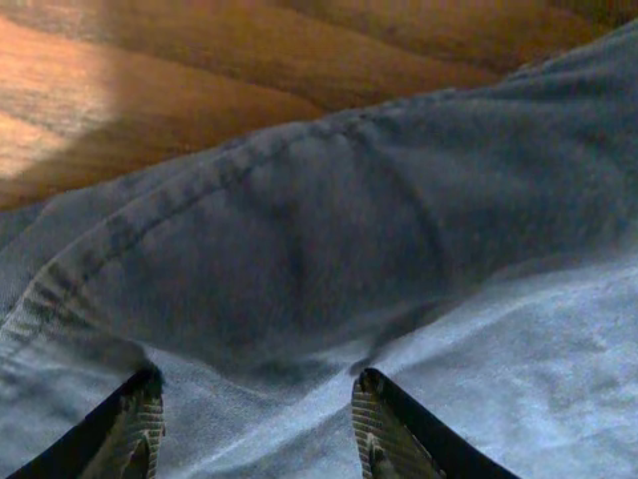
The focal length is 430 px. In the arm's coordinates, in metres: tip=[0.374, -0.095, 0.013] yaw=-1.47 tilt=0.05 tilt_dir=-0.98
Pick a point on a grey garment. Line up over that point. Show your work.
Grey garment: at (428, 237)
Where the gripper would land: (250, 331)
Gap right in the image ≈ 0.040 m
Gap up in the image ≈ 0.029 m
Image right, in the arm's axes = (cos(yaw), sin(yaw)) = (cos(-1.47), sin(-1.47)) = (0.101, -0.995)
Image up, in the arm's axes = (-sin(yaw), cos(yaw)) = (0.995, 0.101)
Move = gap right × image right + gap up × image up = 0.040 × (0.101, -0.995) + 0.029 × (0.995, 0.101) = (0.033, -0.037) m
New position = tip + move = (0.374, -0.095) + (0.033, -0.037) = (0.407, -0.132) m
Distance to move = √(0.033² + (-0.037)²) = 0.050 m
Already lined up (within 0.02 m)? 0.050 ≥ 0.02, so no
